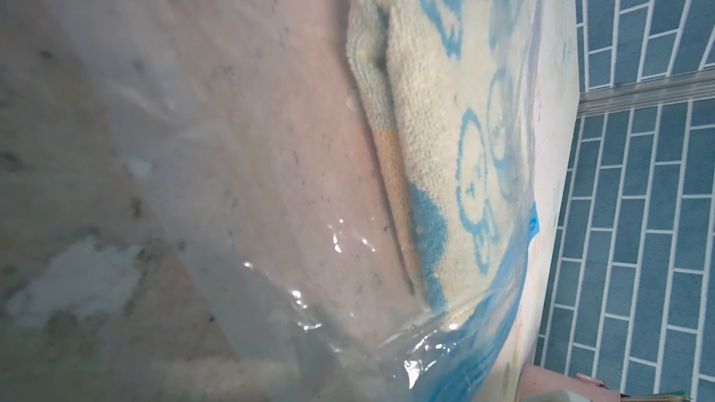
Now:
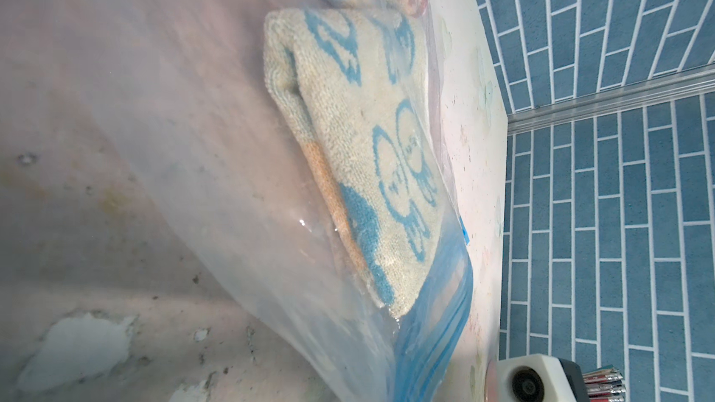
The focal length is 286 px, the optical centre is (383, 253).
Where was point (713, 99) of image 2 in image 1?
out of view
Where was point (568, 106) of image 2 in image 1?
[657, 86]
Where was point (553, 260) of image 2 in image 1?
[613, 263]
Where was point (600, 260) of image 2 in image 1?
[674, 269]
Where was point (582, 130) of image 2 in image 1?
[672, 116]
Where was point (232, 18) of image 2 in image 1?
out of view
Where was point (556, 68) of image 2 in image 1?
[654, 33]
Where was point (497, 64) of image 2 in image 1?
[579, 24]
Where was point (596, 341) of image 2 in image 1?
[656, 363]
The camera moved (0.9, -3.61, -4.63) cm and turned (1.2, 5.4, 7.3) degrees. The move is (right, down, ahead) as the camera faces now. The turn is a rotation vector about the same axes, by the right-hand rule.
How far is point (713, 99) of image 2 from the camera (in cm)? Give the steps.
In image 1: out of view, so can't triangulate
Depth ≈ 52.8 cm
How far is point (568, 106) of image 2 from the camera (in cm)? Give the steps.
In image 1: (657, 86)
Lens distortion: small, but non-square pixels can throw off triangulation
Depth ≈ 63.2 cm
